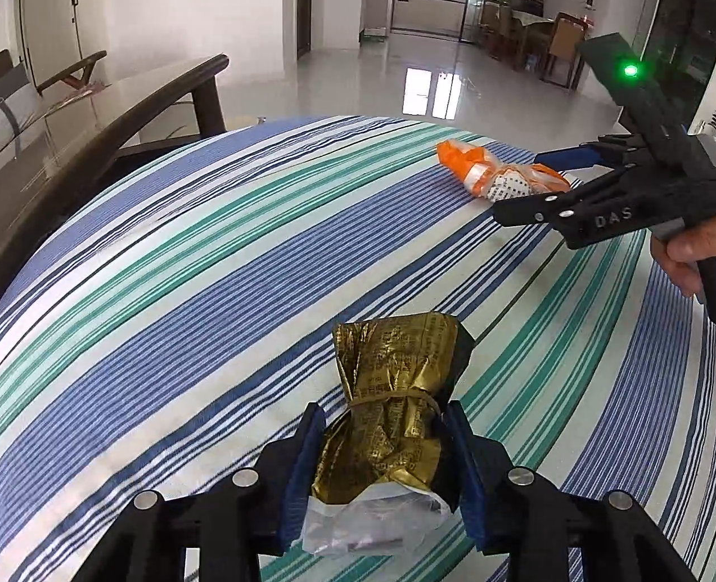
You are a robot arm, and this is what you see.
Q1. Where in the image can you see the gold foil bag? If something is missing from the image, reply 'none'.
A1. x=391, y=398

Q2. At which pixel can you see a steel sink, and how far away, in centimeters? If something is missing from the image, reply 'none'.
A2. none

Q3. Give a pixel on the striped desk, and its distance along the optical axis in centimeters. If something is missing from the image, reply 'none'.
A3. x=161, y=303, 18 cm

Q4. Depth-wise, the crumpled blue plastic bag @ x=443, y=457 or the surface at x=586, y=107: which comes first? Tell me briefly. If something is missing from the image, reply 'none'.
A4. none

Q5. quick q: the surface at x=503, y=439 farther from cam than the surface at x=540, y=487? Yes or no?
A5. Yes.

